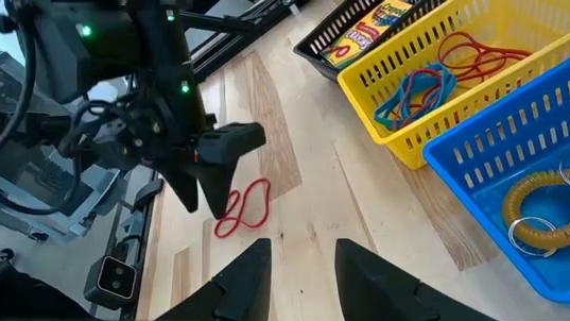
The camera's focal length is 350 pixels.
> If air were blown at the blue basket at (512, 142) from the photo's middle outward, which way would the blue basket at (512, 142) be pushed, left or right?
right
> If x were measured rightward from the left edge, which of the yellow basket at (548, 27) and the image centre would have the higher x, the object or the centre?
the object
